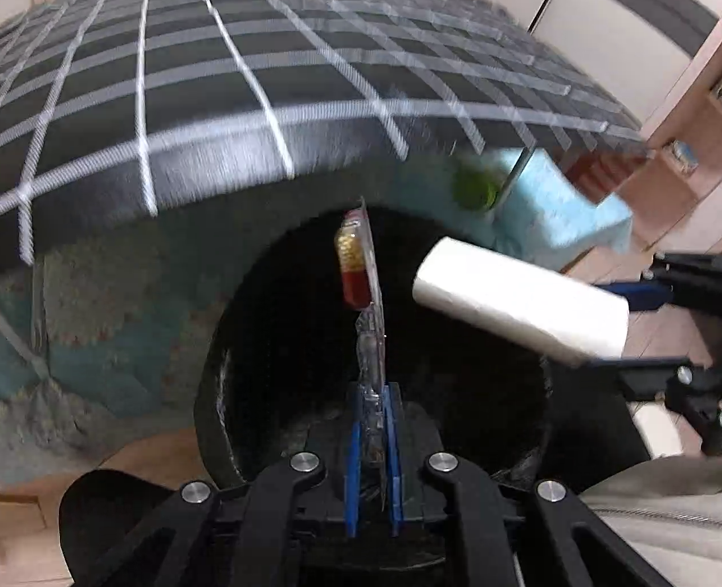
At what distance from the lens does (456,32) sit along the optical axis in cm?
21.9

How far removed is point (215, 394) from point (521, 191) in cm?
59.9

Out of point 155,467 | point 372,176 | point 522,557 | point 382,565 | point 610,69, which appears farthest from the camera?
point 610,69

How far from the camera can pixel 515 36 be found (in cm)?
29.4

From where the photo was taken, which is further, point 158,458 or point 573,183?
point 573,183

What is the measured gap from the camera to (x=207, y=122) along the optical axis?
0.10 metres

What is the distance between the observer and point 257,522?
0.189 feet

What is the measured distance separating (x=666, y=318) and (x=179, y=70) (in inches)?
74.70

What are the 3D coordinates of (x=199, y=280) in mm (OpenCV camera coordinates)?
(-174, -15, 349)

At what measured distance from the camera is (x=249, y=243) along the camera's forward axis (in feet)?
1.25

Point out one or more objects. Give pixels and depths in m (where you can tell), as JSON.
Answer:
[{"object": "checked bed", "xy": [248, 61], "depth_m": 0.122}, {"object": "clear blister pack", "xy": [362, 272]}, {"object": "black-lined bin", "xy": [259, 374]}]

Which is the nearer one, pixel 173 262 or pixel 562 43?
pixel 173 262

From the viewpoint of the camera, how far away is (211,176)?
94 millimetres

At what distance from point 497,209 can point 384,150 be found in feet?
1.52

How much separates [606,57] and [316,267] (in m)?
1.72

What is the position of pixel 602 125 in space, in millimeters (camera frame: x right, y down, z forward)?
(212, -152, 229)

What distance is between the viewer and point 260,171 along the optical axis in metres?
0.10

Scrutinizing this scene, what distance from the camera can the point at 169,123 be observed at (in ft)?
0.31
